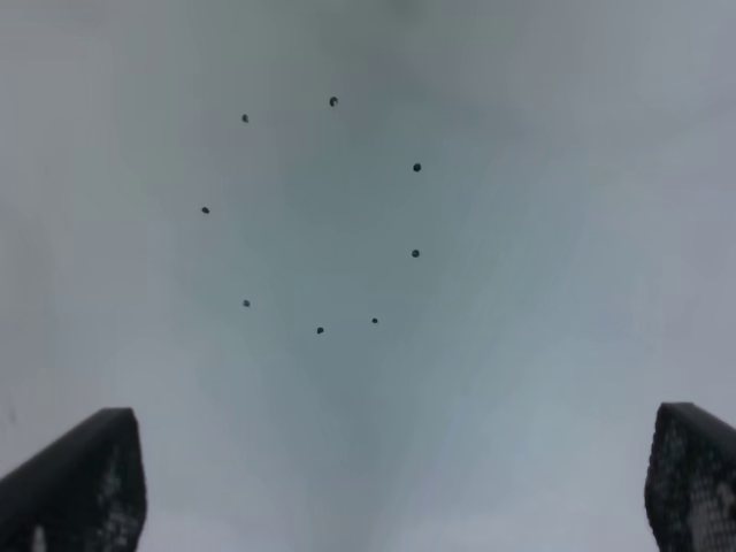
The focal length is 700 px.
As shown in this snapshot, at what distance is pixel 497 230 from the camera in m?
0.246

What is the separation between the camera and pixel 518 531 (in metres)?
0.284

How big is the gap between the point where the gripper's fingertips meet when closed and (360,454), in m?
0.155

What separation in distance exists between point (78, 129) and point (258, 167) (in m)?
0.058

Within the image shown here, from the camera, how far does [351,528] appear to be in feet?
0.914

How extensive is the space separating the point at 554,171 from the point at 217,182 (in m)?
0.115

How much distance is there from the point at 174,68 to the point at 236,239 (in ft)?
0.192

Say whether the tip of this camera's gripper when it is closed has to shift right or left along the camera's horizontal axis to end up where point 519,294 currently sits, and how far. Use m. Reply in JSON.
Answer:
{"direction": "right", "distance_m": 0.051}

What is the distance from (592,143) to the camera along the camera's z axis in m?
0.238

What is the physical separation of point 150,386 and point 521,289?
5.49 inches

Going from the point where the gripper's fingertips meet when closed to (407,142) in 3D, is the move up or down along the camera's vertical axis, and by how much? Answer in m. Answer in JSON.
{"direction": "up", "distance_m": 0.075}

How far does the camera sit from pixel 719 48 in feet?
0.759

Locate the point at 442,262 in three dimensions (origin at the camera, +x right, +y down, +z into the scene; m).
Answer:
(0.025, -0.005, 0.249)

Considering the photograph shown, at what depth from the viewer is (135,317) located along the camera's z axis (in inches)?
9.80

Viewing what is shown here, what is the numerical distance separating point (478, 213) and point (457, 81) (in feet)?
0.148

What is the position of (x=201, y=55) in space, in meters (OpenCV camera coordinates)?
(-0.054, -0.070, 0.224)

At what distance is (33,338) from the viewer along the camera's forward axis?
0.815ft

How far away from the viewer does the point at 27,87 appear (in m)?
0.224

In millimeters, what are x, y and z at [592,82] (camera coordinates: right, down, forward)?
(73, -64, 233)

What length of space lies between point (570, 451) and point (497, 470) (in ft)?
0.097

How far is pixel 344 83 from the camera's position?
22.9cm

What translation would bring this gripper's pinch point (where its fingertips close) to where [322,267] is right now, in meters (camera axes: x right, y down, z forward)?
(-0.019, -0.033, 0.127)
